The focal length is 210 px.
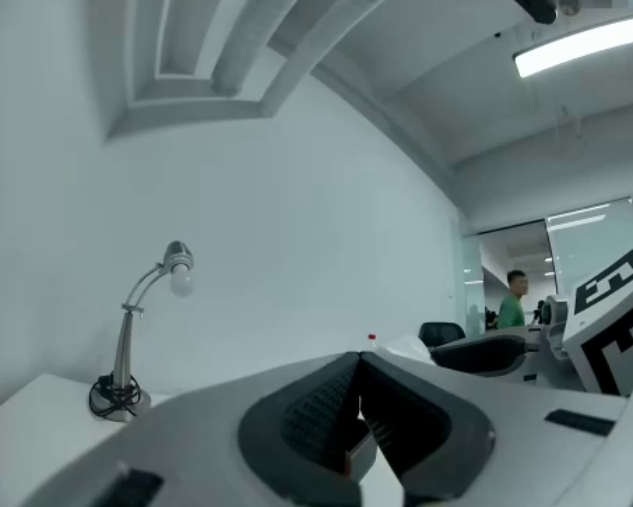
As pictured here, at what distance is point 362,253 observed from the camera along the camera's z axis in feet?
3.474

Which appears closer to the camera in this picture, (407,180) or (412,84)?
(407,180)

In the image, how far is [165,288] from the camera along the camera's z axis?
58.5cm

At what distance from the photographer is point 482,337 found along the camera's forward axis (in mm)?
156

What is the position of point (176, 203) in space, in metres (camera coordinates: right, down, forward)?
(-0.456, -0.158, 0.636)

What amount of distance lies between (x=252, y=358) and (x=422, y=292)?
3.799ft

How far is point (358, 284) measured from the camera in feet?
3.299

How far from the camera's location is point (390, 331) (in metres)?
1.082

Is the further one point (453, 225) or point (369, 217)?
point (453, 225)

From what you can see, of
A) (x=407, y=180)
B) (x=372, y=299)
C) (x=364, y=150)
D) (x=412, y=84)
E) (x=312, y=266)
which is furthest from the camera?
(x=412, y=84)

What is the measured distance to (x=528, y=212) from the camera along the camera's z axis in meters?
1.698

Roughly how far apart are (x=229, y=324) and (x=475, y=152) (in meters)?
3.402

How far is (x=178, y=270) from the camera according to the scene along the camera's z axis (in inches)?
14.36

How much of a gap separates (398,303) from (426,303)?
1.163ft

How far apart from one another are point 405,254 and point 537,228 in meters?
2.156

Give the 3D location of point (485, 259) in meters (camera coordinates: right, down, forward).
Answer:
(2.667, 0.101, 2.690)

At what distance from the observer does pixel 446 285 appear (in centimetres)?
158.6

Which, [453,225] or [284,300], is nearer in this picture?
[284,300]

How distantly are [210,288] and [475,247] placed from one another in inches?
104.05

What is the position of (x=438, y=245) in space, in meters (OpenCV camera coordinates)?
(1.027, -0.071, 1.598)

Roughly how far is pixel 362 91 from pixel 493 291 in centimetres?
413.1

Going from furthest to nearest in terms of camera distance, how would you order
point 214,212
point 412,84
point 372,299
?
point 412,84 → point 372,299 → point 214,212

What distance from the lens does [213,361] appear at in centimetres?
61.5
